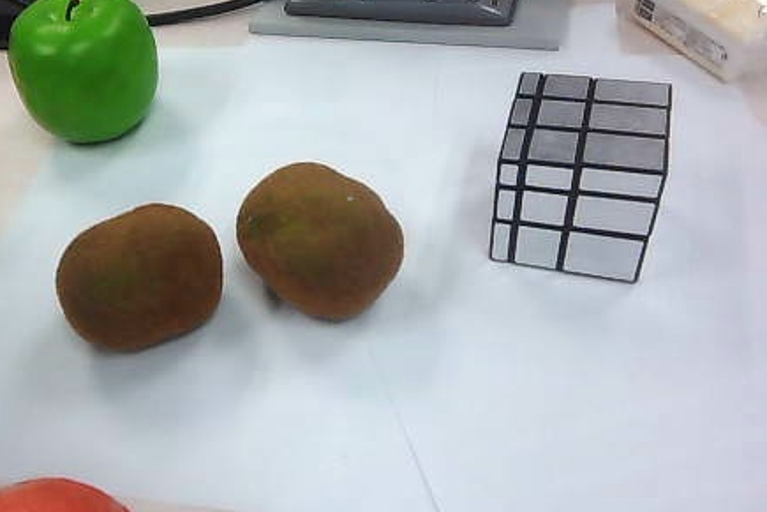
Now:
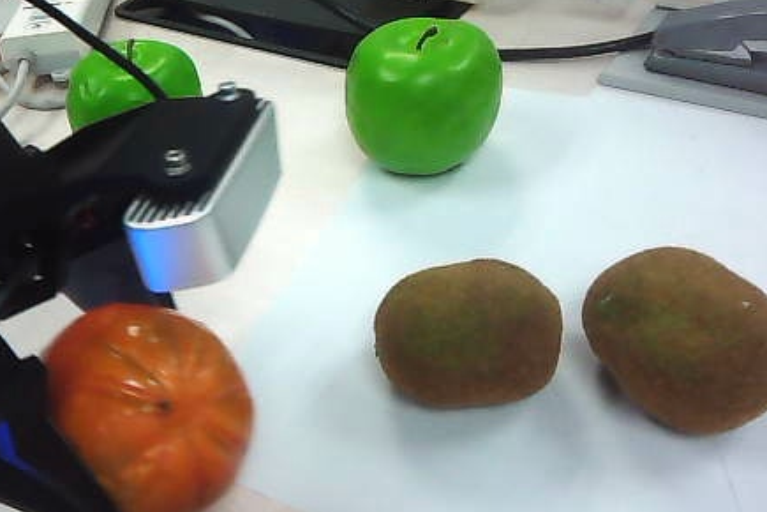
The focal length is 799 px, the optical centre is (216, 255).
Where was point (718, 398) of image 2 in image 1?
[343, 283]
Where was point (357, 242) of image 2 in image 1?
[49, 215]
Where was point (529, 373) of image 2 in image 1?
[196, 299]
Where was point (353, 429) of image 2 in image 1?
[57, 391]
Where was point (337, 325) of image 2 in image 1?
[36, 297]
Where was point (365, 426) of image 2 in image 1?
[68, 384]
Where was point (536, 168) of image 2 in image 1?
[204, 117]
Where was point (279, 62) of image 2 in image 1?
out of view
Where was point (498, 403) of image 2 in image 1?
[180, 333]
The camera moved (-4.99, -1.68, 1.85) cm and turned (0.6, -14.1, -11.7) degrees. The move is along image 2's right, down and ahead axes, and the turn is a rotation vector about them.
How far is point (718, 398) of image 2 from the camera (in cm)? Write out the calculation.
Same point in image 1: (343, 283)
Lens distortion: small
Without the rotation = (343, 283) rotated by (-0.6, 14.1, 11.7) degrees = (546, 342)
Shift in x = 546 - 718 = -172 px
Pixels from centre = 546 - 216 = 330 px
Depth = (focal length * move right - pixels from centre * move ahead) / shift = (799 * (-4.99) - 330 * 1.85) / (-172) = (-3987.01 - 610.5) / (-172) = -4597.51 / (-172) = 26.7 cm
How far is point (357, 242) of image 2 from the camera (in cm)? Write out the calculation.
Same point in image 1: (49, 215)
Lens distortion: small
Without the rotation = (49, 215) rotated by (-0.6, 14.1, 11.7) degrees = (257, 212)
Shift in x = 257 - 357 = -100 px
Pixels from centre = 257 - 216 = 41 px
Depth = (focal length * move right - pixels from centre * move ahead) / shift = (799 * (-4.99) - 41 * 1.85) / (-100) = (-3987.01 - 75.85) / (-100) = -4062.86 / (-100) = 40.6 cm
